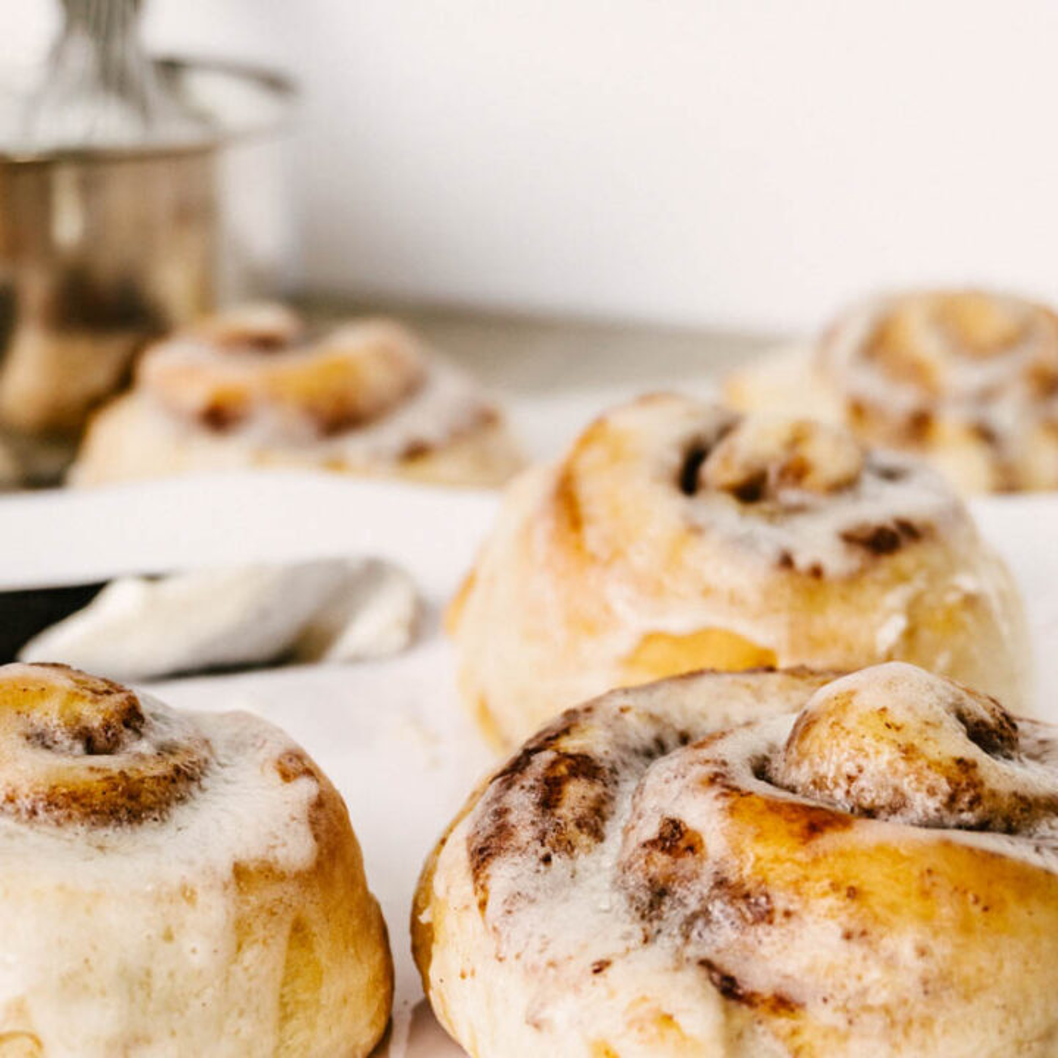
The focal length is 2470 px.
Q: Give me the range from the camera to the cinnamon roll at (x=726, y=563).
(A) 24 cm
(B) 37 cm
(C) 54 cm
A: B
